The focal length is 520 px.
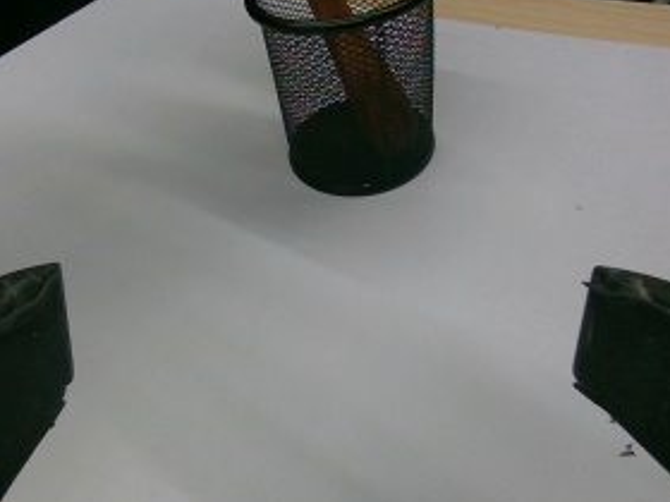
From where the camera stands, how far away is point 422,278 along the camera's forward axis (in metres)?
0.240

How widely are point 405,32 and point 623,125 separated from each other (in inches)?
5.56

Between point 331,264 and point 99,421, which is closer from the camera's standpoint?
point 99,421

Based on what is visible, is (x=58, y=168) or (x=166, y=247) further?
(x=58, y=168)

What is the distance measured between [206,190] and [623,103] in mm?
235

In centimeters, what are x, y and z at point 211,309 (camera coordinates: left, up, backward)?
(5.8, -2.8, -24.1)

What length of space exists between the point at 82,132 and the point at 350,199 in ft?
0.699

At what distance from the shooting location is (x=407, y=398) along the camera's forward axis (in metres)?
0.203

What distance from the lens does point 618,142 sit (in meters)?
0.282

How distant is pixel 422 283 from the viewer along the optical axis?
238 millimetres

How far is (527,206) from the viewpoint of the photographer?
260mm

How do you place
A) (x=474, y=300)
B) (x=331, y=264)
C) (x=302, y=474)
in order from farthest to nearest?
(x=331, y=264)
(x=474, y=300)
(x=302, y=474)

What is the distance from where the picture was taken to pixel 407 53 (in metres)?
0.231

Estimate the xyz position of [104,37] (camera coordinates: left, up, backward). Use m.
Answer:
(0.214, 0.199, -0.458)

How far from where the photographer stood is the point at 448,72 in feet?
1.134

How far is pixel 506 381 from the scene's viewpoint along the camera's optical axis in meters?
0.204

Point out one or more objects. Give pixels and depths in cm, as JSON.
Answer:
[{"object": "cup", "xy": [355, 94], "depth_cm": 23.4}, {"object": "brush handle", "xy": [360, 63], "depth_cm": 22.3}]
